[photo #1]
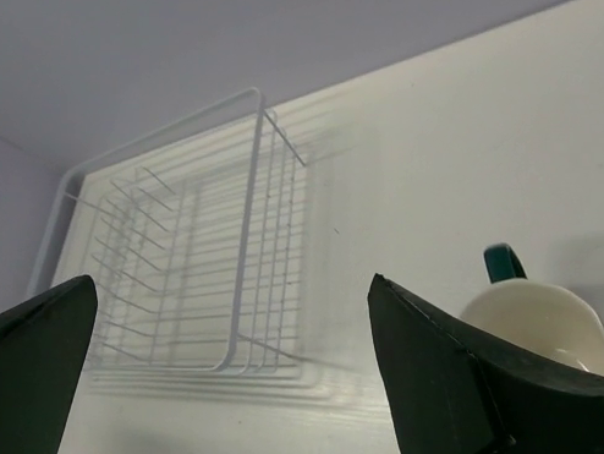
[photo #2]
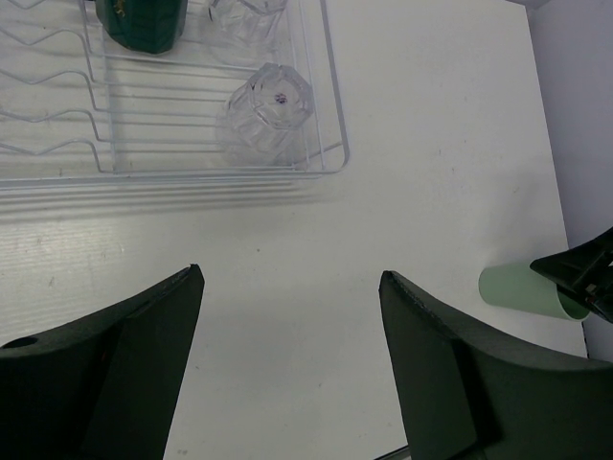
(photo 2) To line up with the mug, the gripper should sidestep left.
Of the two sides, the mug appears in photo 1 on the right.
